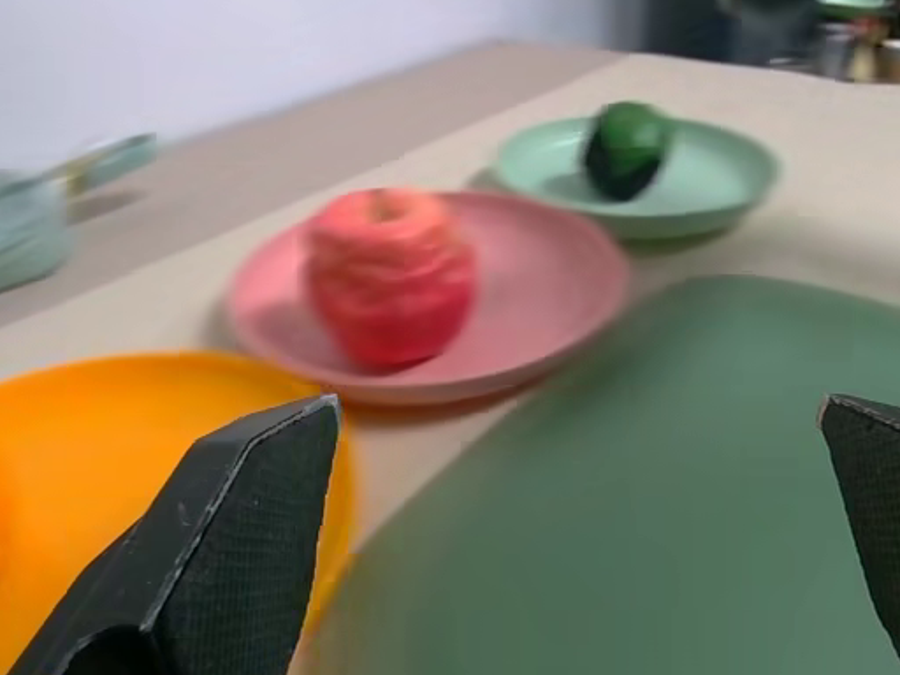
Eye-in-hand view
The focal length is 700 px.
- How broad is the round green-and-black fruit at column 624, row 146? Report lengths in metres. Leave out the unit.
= 0.050
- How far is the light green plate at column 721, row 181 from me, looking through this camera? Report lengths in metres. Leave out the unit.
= 0.484
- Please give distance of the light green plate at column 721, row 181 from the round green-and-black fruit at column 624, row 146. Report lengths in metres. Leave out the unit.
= 0.087
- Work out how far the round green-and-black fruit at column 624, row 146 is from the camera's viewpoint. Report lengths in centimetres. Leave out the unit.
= 43.9
